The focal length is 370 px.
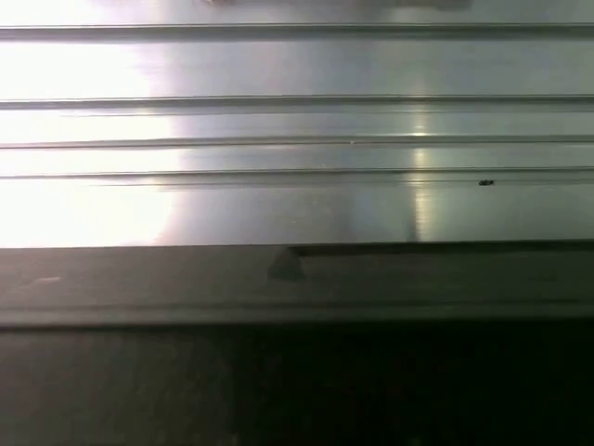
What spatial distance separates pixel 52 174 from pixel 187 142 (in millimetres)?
77

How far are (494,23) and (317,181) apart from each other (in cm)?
12.9

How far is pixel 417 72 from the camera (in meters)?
0.201

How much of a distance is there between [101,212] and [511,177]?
23.7 centimetres

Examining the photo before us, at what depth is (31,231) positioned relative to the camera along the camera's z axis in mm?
207

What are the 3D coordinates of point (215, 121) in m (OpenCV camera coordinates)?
(-0.044, -0.058, 0.203)

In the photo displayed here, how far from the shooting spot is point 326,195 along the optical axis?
21.1 centimetres

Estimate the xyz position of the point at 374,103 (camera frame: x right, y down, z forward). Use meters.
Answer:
(0.044, -0.068, 0.204)

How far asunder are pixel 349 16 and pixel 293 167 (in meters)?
0.087

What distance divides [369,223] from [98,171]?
0.156m

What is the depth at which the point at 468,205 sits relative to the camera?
0.215 metres

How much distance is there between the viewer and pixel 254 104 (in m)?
0.203

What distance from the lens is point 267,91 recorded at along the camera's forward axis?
0.200 metres

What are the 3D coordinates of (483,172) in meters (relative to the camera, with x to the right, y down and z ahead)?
(0.109, -0.032, 0.212)

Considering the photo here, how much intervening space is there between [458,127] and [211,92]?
0.454 ft

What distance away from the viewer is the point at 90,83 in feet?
0.646

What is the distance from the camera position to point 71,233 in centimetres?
20.8

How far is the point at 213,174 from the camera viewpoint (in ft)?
0.685
